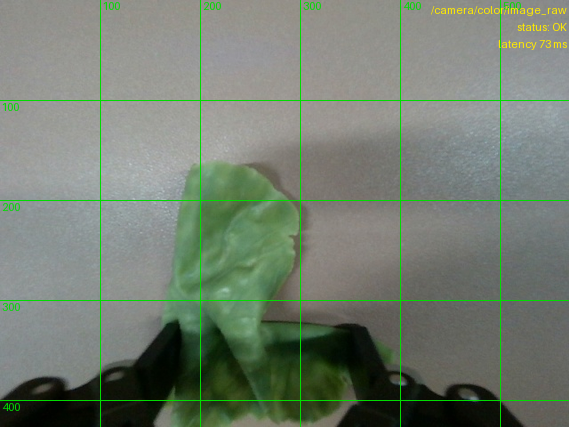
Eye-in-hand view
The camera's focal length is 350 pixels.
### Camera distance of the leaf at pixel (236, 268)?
about 13.2 centimeters

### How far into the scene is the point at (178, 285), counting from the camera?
about 13.3 centimeters

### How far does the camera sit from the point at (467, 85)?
about 13.8 centimeters

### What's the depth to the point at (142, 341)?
about 15.6 centimeters

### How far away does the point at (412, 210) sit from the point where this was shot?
about 14.4 centimeters

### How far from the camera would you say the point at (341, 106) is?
about 14.1 centimeters

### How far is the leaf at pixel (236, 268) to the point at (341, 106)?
about 7.8 centimeters

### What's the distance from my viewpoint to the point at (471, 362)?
about 14.8 centimeters

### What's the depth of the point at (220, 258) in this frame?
about 13.3 centimeters

